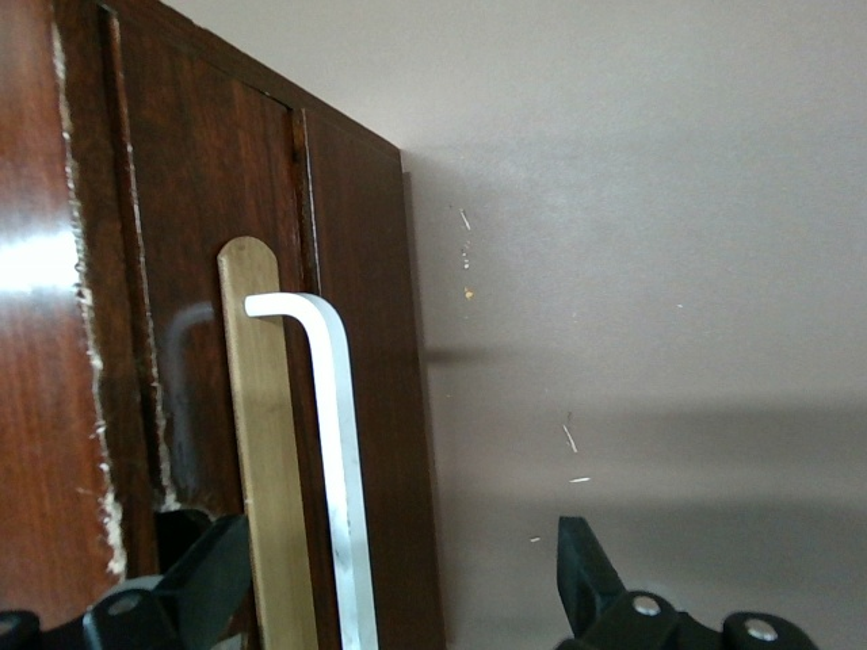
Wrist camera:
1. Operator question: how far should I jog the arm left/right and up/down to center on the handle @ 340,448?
left: 2 cm; up: 2 cm
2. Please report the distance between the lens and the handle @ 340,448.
17 cm
